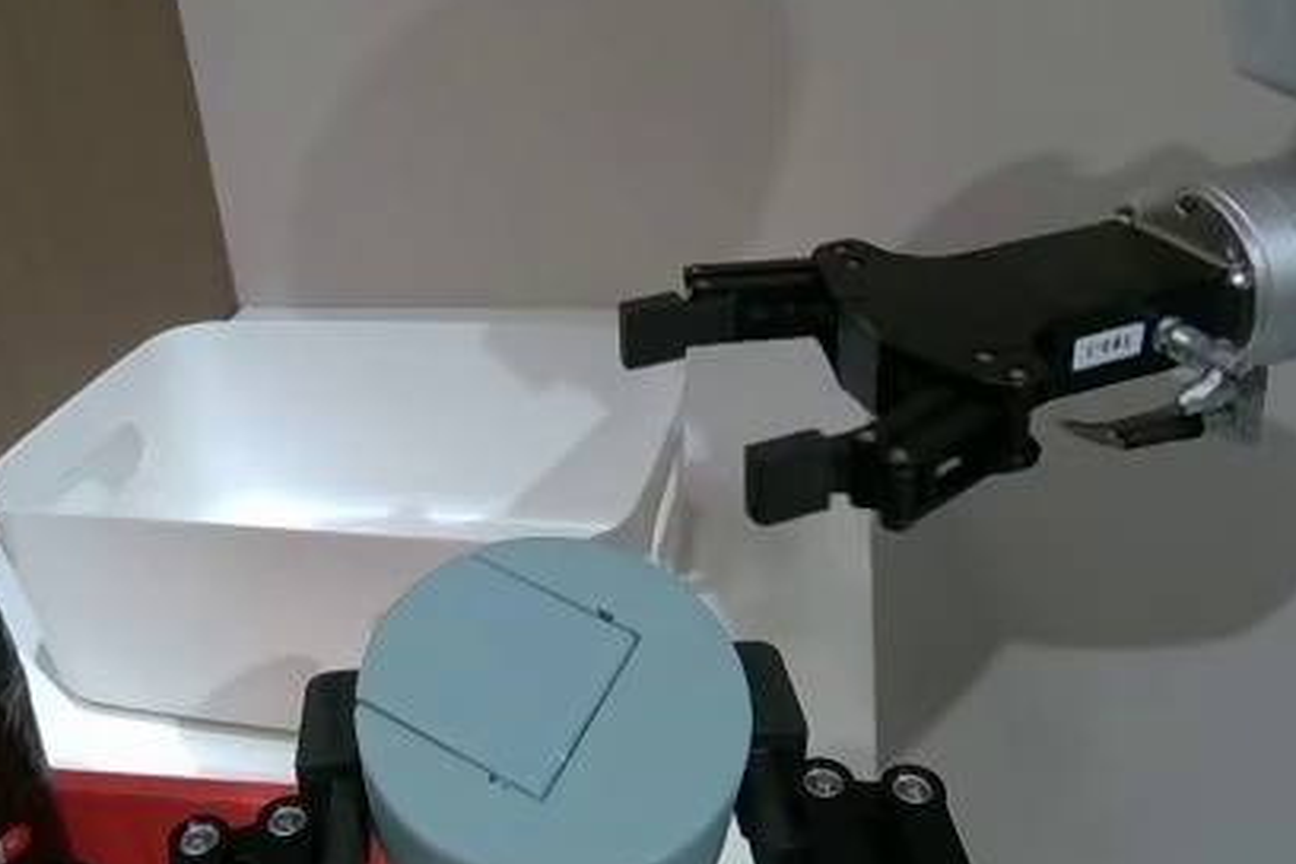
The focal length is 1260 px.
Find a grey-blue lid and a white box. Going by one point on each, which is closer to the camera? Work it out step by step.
Grey-blue lid: at (547, 694), depth ≈ 16.1 cm
White box: at (268, 570), depth ≈ 49.8 cm
Depths: 16.1 < 49.8
Answer: grey-blue lid
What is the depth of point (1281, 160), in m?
0.343
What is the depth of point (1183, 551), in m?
0.922
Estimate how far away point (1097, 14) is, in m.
0.788
